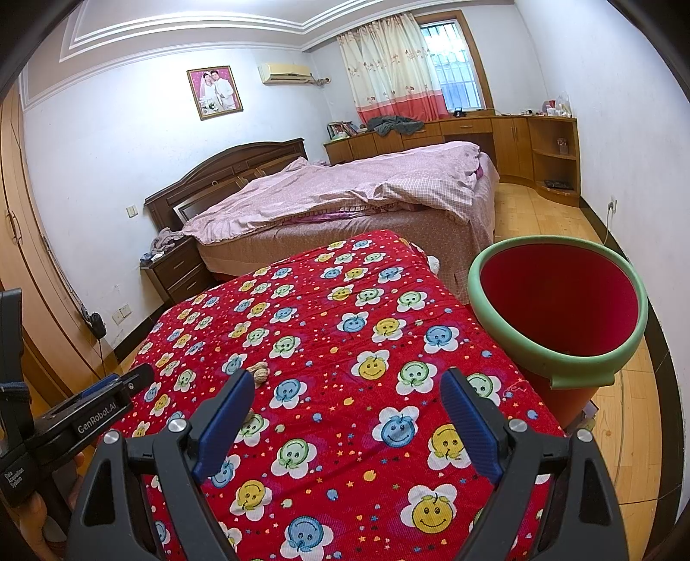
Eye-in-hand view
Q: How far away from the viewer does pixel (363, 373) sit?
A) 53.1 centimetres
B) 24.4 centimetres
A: B
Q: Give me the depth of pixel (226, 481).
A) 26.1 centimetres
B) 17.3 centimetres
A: B
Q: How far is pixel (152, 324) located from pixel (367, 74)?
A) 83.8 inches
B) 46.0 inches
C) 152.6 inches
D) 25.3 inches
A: C
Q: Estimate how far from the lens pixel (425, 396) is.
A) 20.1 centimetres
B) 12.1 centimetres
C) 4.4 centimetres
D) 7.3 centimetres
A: A
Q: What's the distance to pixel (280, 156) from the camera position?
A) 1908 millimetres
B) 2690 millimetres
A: B
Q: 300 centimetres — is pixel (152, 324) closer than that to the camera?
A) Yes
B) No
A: A
